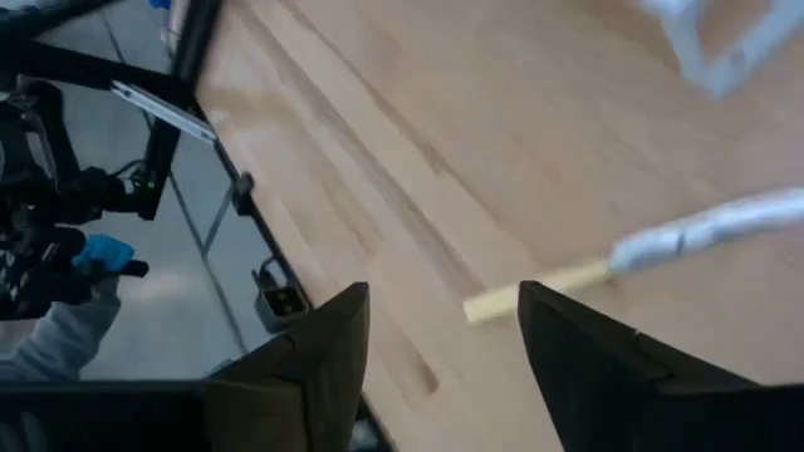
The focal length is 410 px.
Q: how far left-right is the pale yellow handle relative to the hand
Answer in cm. Reply in plain English.
A: I'd say 5.3 cm to the right.
Q: From what the wrist cam shows, up or down to be dead-on the pale yellow handle? Reply in plain English.
A: That's a move down.
Q: Would a 23 cm advance of the TCP along its approach vector fall short of the pale yellow handle?
A: Nope
